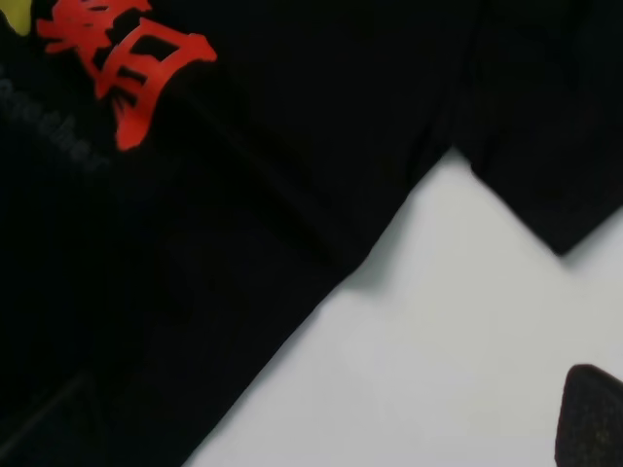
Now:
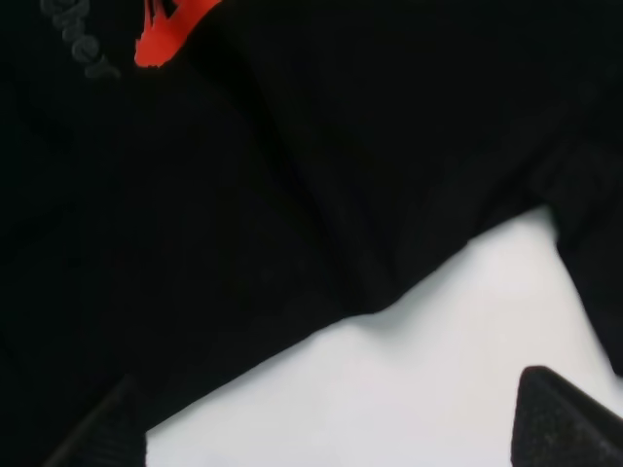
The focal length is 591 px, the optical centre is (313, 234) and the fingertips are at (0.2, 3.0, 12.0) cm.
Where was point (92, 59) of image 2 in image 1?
[87, 157]
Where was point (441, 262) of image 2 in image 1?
[391, 216]
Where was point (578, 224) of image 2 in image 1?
[483, 151]
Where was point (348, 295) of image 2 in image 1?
[331, 265]
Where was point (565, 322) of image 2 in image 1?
[502, 228]
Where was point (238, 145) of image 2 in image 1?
[215, 183]
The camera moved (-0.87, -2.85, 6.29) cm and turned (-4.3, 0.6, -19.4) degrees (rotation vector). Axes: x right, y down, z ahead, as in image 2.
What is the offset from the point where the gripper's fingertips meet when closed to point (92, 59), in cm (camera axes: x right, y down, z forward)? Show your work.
Match in image 1: (87, 157)
Lens distortion: small
With the camera's turn undone = (87, 157) rotated by (4.3, -0.6, 19.4) degrees = (123, 38)
Disparity in x = 123 − 92 = 31 px
Pixels from centre = 123 − 313 = -190 px
Depth = (focal length × move right − pixels from centre × move ahead) ÷ disparity = (591 × (-0.87) − (-190) × 6.29) ÷ 31 = (-514.17 − (-1195.1)) ÷ 31 = 680.93 ÷ 31 = 22.0 cm
Right of the camera ≈ -8.1 cm
Down from the camera ≈ -6.5 cm
From the fingertips = (right, down, depth) − fingertips = (-8.1, -6.5, 22.0) − (0.2, 3.0, 12.0) = (-8.3, -9.5, 10.0) cm
Between the fingers? no
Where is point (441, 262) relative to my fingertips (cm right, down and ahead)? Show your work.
Match in image 1: (391, 216)
Lens distortion: small
With the camera's turn undone = (391, 216) rotated by (4.3, -0.6, 19.4) degrees = (394, 198)
Disparity in y = 198 − 262 = -64 px
Pixels from centre = 198 − 234 = -36 px
Depth = (focal length × move down − pixels from centre × move ahead) ÷ disparity = (591 × (-2.85) − (-36) × 6.29) ÷ (-64) = (-1684.35 − (-226.44)) ÷ (-64) = -1457.91 ÷ (-64) = 22.8 cm
Right of the camera = (x − centre x) × depth ÷ focal length = (441 − 313) × 22.8 ÷ 591 = 4.9 cm
Down from the camera = (y − centre y) × depth ÷ focal length = (262 − 234) × 22.8 ÷ 591 = 1.1 cm
From the fingertips = (right, down, depth) − fingertips = (4.9, 1.1, 22.8) − (0.2, 3.0, 12.0) = (4.7, -1.9, 10.8) cm
Between the fingers? no
